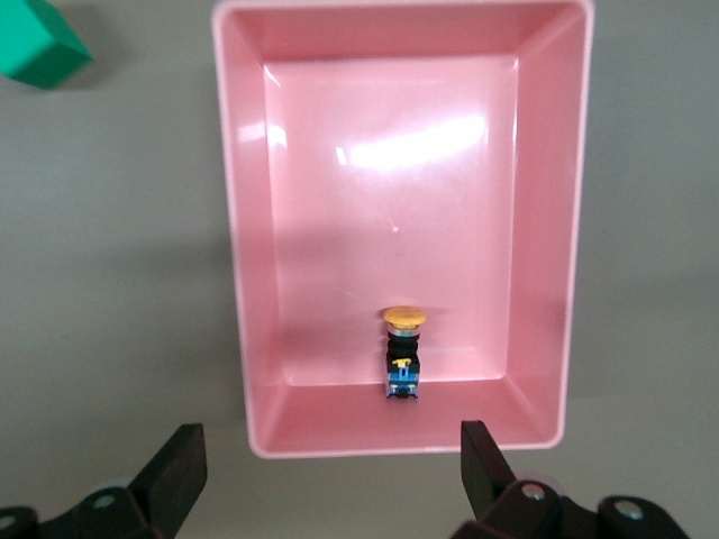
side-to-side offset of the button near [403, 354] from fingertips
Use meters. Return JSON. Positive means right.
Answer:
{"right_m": 0.051}
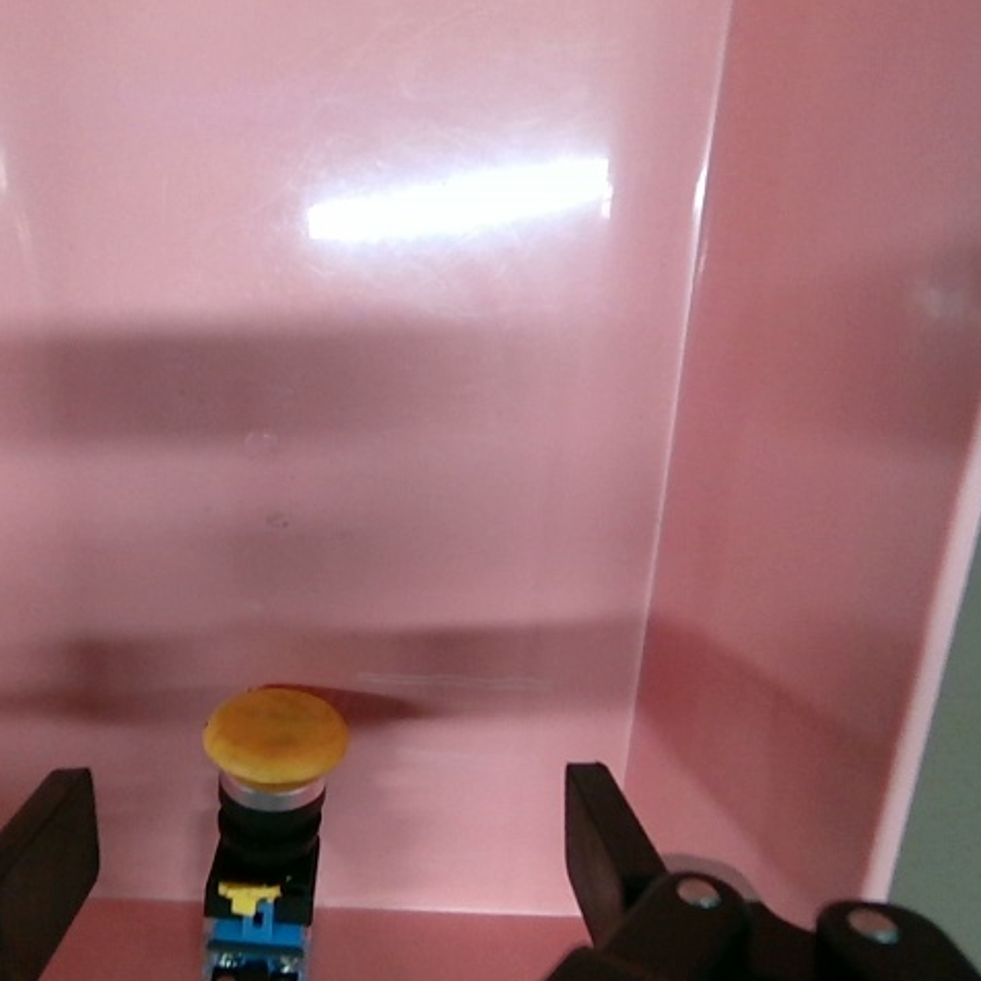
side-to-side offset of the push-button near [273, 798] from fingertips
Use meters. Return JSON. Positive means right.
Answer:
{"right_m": -0.017}
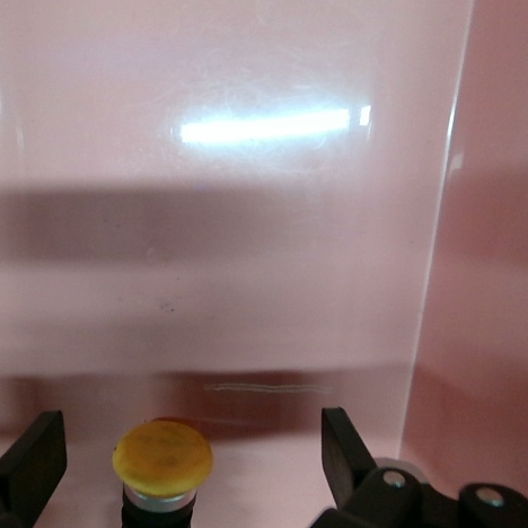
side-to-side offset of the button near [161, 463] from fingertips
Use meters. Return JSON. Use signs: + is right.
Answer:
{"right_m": -0.012}
